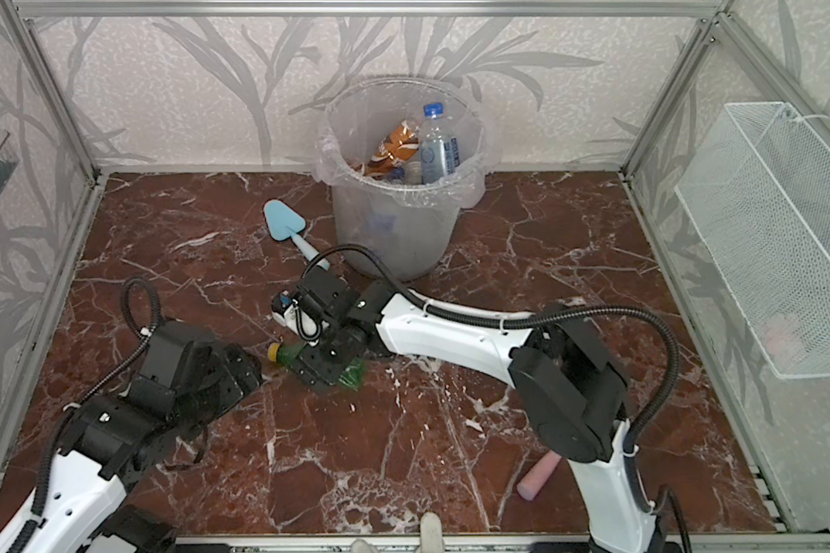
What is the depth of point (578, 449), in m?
0.528
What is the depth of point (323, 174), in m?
0.900
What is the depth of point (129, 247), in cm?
111.1
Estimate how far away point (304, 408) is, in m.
0.903
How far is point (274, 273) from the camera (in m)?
1.082
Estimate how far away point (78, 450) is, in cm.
51.3
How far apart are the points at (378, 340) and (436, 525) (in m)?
0.307
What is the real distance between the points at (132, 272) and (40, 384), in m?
0.244
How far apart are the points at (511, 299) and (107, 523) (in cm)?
72.6
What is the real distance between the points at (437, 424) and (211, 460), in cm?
35.0
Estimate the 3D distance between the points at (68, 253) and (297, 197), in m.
0.480
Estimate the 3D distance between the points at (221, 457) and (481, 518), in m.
0.386
